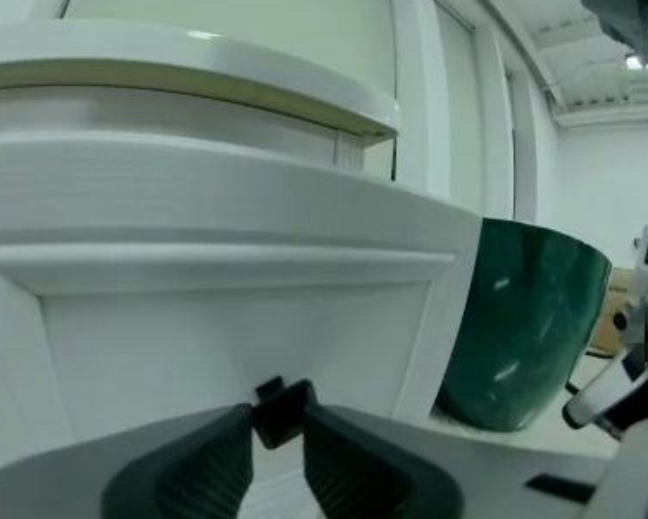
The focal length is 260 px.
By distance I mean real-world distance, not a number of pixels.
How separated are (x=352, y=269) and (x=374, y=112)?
0.265m

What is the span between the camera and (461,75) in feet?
5.360

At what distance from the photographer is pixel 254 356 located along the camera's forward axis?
107 mm

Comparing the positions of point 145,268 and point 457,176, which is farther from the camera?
point 457,176

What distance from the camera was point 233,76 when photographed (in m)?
0.209

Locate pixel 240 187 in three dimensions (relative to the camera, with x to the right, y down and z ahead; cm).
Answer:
(-3.1, -2.8, 9.5)

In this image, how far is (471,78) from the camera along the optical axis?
172.5 cm

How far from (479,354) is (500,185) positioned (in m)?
1.562

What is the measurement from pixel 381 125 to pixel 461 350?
2.427ft

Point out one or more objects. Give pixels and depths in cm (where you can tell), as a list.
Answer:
- small black handle [283, 411]: 10.2 cm
- big dark green vessel [524, 330]

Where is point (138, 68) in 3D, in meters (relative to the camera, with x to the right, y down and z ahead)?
(-0.154, -0.174, 0.165)

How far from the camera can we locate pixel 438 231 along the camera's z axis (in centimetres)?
15.5

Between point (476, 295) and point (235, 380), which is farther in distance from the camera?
point (476, 295)

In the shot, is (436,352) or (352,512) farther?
(436,352)

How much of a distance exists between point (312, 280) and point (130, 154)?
3.34 inches

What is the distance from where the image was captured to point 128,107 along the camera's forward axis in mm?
187

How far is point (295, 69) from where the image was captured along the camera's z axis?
0.241m

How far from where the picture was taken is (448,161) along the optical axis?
4.236 feet
